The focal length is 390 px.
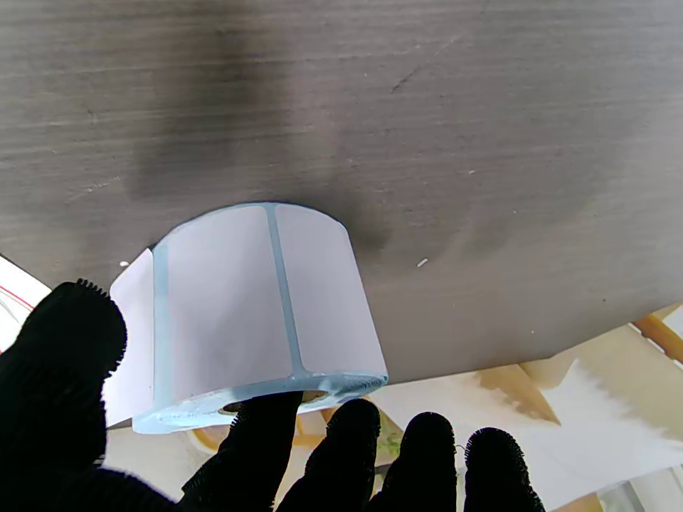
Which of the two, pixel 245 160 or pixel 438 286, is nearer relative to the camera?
pixel 245 160

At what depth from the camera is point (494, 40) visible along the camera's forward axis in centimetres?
9.6

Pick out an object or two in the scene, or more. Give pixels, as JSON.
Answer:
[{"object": "label roll", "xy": [257, 298]}]

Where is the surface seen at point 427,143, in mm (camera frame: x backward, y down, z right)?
(-123, -34, 26)

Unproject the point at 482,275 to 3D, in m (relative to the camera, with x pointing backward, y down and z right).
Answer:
(-0.238, 0.012, 0.082)

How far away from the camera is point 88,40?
7.3cm

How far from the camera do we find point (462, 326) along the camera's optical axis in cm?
33.9

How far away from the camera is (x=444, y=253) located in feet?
0.645

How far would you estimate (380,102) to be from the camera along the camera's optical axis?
0.104 m

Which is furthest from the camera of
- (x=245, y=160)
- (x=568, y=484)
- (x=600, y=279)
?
(x=568, y=484)

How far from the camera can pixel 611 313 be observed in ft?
1.378

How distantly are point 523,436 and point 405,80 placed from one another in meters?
0.580

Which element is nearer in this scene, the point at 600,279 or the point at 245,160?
the point at 245,160

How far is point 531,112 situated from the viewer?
0.395 ft

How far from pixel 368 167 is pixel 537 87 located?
0.050 m

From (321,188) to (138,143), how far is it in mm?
57

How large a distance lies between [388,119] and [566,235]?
14.2 centimetres

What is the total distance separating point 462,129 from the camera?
0.396 feet
